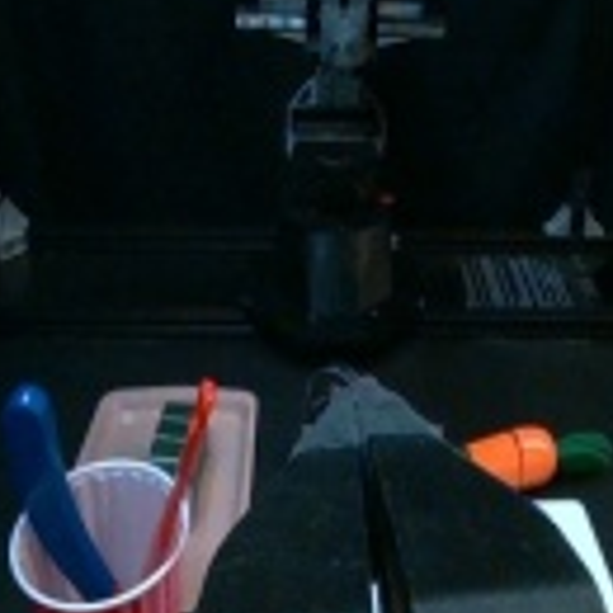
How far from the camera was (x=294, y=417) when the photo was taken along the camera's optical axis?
0.612 metres

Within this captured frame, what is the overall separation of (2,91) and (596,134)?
25.69 inches

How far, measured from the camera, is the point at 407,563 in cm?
8.8

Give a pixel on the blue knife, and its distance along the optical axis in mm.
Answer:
(35,478), 371 mm

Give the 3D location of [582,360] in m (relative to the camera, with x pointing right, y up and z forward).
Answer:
(0.262, -0.039, 0.677)

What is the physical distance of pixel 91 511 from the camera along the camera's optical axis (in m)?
0.424

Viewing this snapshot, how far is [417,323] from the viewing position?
0.702 metres

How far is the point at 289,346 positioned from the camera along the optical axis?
674mm

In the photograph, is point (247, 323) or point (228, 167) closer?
point (247, 323)

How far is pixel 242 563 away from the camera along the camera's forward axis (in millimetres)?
97

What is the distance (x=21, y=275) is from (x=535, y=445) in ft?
1.802

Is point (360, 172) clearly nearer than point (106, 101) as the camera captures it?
Yes

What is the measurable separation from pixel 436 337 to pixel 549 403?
0.126m

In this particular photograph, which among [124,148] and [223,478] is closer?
[223,478]

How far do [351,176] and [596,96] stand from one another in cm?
32.1

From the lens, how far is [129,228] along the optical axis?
0.846m

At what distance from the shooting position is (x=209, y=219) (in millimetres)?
852

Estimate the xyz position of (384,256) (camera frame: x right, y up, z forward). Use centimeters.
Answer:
(7.3, 3.5, 68.1)
